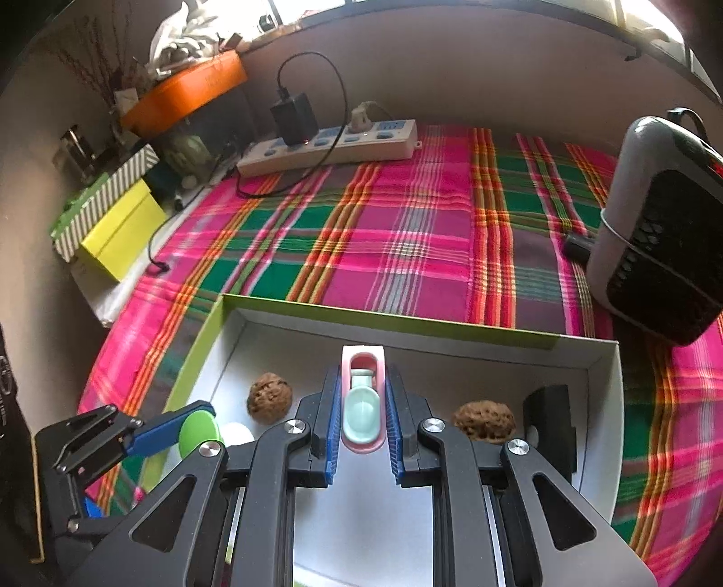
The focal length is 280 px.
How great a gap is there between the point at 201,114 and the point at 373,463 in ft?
1.783

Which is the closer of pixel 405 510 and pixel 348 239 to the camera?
pixel 405 510

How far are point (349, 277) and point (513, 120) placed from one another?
0.354 m

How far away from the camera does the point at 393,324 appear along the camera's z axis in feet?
0.457

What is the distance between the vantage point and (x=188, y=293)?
0.793ft

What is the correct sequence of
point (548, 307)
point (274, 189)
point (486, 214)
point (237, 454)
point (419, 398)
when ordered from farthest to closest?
1. point (274, 189)
2. point (486, 214)
3. point (548, 307)
4. point (419, 398)
5. point (237, 454)

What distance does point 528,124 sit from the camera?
0.290 meters

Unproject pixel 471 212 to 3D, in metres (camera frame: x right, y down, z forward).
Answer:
(0.095, -0.076, 0.214)

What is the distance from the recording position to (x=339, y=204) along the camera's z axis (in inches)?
10.23

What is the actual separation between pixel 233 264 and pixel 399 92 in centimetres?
35.0

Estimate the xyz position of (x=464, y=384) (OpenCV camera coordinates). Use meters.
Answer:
(0.057, 0.044, 0.139)

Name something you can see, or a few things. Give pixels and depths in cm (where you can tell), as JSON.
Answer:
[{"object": "grey heater", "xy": [664, 226]}, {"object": "black block", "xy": [549, 416], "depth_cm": 9.5}]

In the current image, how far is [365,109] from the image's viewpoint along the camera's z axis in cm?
30.1

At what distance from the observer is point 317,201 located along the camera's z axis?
0.272m

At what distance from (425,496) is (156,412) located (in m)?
0.212

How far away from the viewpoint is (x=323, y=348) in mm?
171

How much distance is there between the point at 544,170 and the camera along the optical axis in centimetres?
23.3

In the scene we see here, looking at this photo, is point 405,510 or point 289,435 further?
point 405,510
